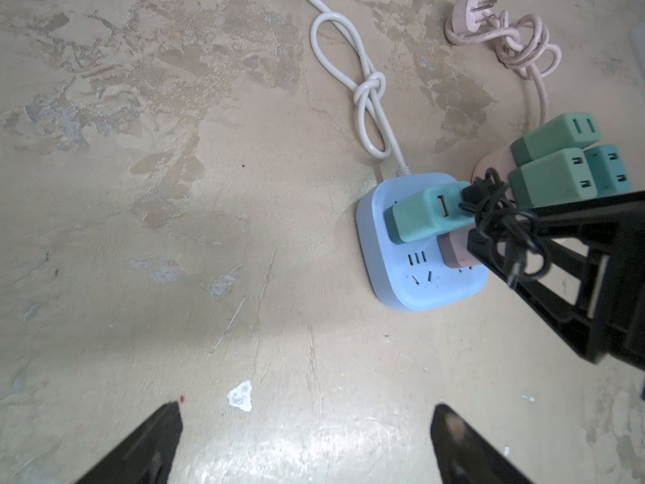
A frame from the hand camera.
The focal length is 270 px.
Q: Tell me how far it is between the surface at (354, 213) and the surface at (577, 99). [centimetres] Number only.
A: 38.1
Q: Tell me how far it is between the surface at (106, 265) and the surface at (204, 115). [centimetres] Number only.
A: 12.5
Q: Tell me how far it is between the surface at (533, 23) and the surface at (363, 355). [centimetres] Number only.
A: 37.1
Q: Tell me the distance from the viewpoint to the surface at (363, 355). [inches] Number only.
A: 8.5
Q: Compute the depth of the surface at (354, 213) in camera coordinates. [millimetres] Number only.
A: 236
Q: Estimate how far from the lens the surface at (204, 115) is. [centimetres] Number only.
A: 20.8
